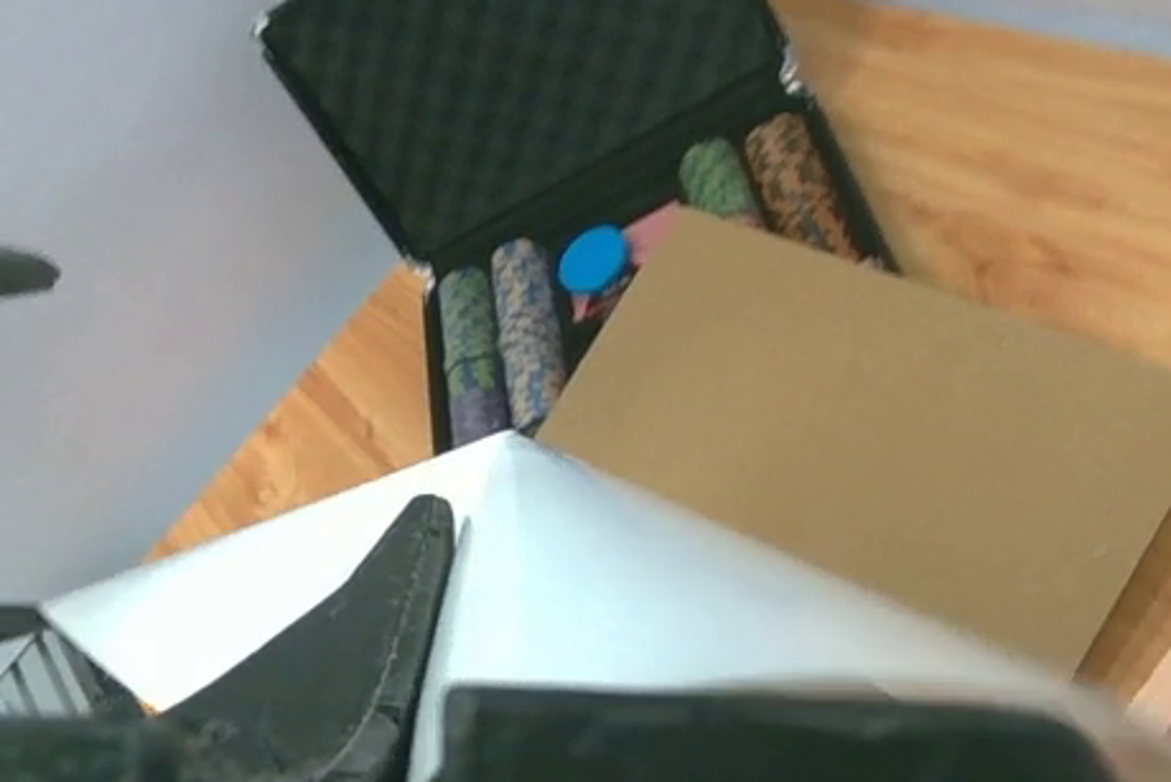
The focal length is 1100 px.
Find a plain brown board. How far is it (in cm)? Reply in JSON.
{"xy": [894, 429], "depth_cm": 53.0}
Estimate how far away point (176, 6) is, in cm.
76.4
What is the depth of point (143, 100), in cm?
77.7
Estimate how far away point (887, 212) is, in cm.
64.3
